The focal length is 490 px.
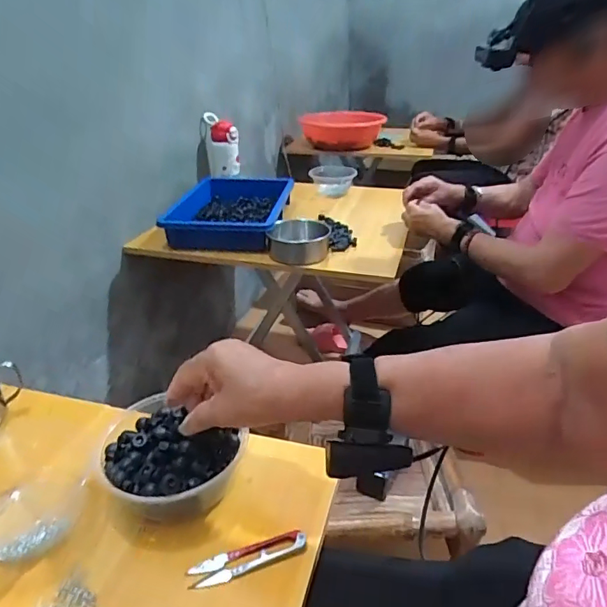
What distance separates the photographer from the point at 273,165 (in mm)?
1776

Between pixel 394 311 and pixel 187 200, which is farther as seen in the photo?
pixel 394 311

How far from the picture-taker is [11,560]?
0.412 m

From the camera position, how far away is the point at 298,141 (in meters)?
2.045

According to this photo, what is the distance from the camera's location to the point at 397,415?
384 millimetres

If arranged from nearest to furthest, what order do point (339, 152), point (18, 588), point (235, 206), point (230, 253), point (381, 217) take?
point (18, 588) < point (230, 253) < point (235, 206) < point (381, 217) < point (339, 152)

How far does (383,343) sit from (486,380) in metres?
0.776

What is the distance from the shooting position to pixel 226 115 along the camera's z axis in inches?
64.60

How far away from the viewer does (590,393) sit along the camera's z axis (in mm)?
312

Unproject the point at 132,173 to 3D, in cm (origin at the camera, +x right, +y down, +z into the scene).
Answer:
(-49.3, -37.5, 140.2)

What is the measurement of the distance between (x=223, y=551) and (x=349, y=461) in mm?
142

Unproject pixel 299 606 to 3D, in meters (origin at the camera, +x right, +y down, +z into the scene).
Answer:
(-0.003, 0.249, 0.398)

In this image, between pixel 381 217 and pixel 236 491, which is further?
pixel 381 217

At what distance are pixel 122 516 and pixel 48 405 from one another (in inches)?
8.93

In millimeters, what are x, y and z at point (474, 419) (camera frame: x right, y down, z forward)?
(130, 88, 369)

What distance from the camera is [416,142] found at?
6.367ft

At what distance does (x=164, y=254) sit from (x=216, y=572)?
0.758 m

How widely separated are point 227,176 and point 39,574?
1.085m

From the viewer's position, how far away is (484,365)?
373 millimetres

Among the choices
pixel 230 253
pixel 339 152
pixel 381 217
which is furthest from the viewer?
pixel 339 152

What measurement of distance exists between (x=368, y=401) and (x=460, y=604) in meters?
0.185

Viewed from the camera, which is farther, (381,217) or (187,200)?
(381,217)

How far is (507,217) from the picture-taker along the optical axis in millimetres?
1212
